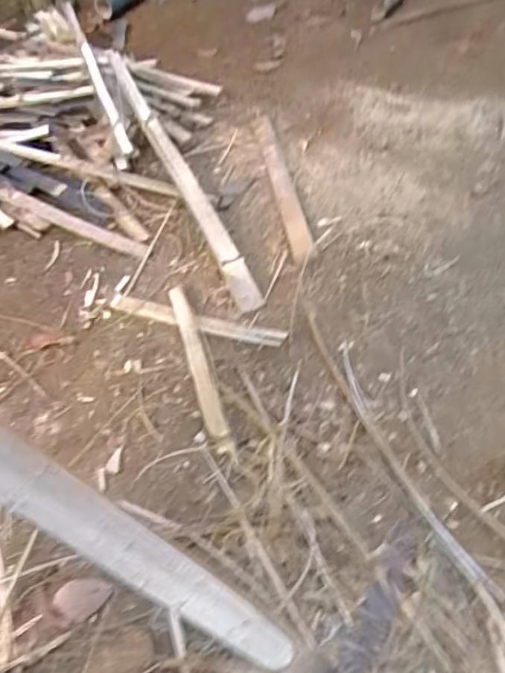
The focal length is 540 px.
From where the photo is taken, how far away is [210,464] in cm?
71.5

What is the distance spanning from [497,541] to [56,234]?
0.93 metres

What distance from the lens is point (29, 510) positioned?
198 mm

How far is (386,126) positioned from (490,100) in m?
0.25

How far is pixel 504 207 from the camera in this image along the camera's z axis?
99.4 cm

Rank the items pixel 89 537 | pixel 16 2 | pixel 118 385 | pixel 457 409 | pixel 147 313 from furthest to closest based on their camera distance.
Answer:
1. pixel 16 2
2. pixel 147 313
3. pixel 118 385
4. pixel 457 409
5. pixel 89 537

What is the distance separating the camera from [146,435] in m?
0.76

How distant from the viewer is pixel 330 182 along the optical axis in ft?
3.61

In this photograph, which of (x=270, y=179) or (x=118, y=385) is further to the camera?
(x=270, y=179)

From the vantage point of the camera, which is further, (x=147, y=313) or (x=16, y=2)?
(x=16, y=2)

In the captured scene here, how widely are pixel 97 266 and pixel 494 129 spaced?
88.8 centimetres

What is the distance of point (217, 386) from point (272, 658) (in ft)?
1.75

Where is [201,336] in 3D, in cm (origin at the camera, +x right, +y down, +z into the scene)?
(-8.1, -0.1, 85.8)

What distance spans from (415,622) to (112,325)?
2.029 feet

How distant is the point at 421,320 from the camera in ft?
2.79

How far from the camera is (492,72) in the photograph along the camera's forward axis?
1323 mm

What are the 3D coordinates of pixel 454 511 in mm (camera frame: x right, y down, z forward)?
(242, 210, 648)

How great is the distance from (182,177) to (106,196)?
191 mm

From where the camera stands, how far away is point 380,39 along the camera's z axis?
4.966 ft

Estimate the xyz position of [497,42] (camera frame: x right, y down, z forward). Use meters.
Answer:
(0.648, -0.775, 1.427)

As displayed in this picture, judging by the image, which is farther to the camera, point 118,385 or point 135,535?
point 118,385

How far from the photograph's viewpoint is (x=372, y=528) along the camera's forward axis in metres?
0.64

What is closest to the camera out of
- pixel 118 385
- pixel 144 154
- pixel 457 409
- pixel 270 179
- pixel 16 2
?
pixel 457 409
